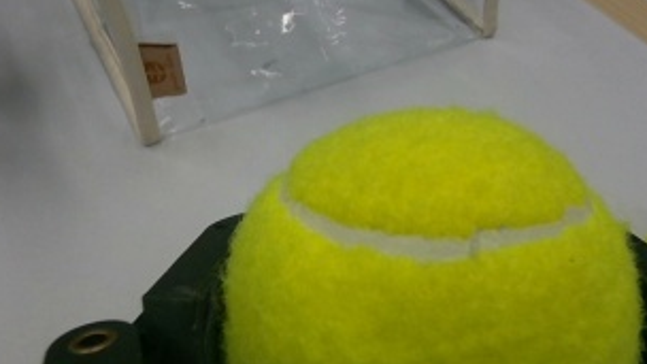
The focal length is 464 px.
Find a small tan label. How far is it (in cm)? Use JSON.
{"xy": [160, 69], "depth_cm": 22.6}
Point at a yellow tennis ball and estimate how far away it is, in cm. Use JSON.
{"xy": [433, 303], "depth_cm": 5.3}
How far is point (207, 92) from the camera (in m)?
0.283
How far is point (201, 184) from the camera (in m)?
0.242
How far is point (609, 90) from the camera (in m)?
0.312
